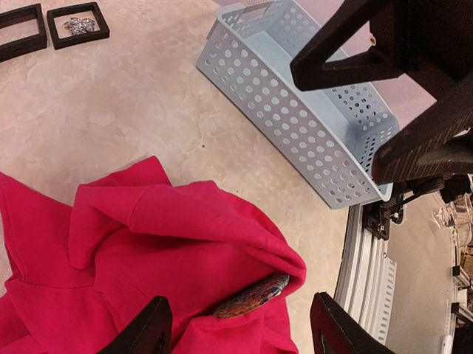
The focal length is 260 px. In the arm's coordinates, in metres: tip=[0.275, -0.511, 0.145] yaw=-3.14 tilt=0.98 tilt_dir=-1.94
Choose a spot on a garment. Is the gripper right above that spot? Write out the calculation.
Garment: pixel (193, 265)
Going straight down, the gripper lands at: (201, 303)
Gap right in the image ≈ -0.006 m
Gap up in the image ≈ 0.020 m
Image right, in the arm's axes = (cos(yaw), sin(yaw)) = (cos(-3.14), sin(-3.14)) = (-1.000, -0.002)
Image up, in the arm's axes = (-sin(yaw), cos(yaw)) = (0.002, -1.000)
Move = gap right * image right + gap up * image up = -0.006 * (-1.000, -0.002) + 0.020 * (0.002, -1.000) = (0.006, -0.020) m
New position = tip + move = (0.275, -0.511) + (0.006, -0.020) = (0.281, -0.531) m
Distance to move = sqrt(0.006^2 + (-0.020)^2) = 0.021 m
Lined up (within 0.02 m)? 0.021 >= 0.02, so no
